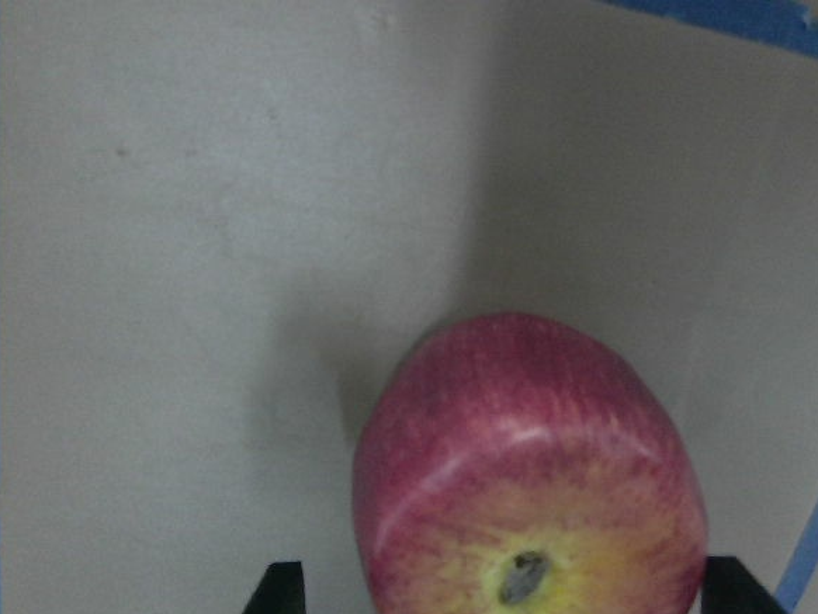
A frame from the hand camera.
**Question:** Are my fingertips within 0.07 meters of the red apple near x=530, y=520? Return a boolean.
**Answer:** True

